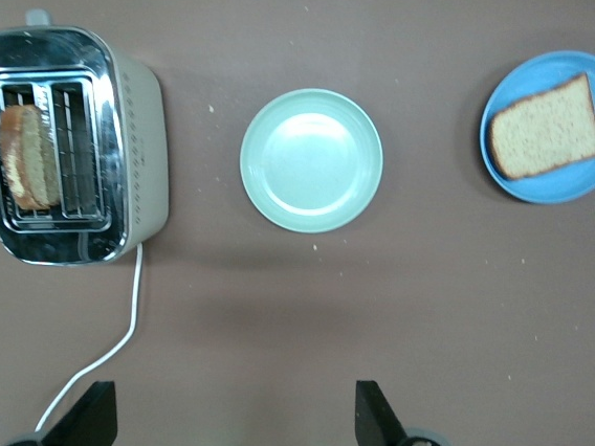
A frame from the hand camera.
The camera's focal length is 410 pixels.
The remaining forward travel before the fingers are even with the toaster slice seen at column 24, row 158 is 23 cm.
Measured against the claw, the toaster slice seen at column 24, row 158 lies left.
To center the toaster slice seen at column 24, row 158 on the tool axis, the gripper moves 22 cm left and 12 cm up.
